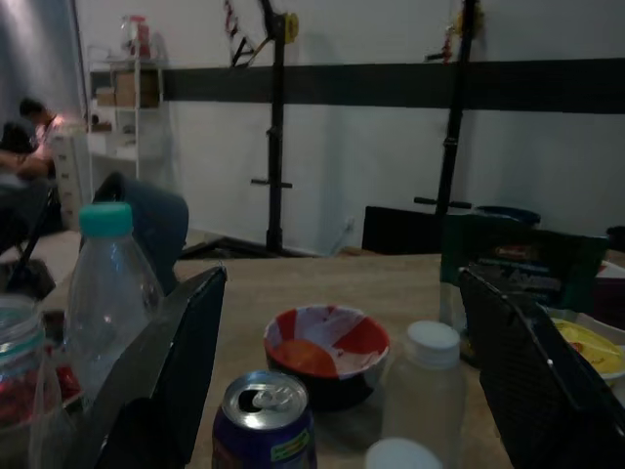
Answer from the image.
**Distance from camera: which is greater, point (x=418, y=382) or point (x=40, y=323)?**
point (x=418, y=382)

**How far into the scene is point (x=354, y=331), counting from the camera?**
approx. 43.5 centimeters

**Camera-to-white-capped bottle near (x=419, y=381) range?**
approx. 28.6 centimeters

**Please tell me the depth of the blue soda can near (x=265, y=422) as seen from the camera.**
approx. 23.1 centimeters

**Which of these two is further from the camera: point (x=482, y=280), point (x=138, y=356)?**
point (x=482, y=280)

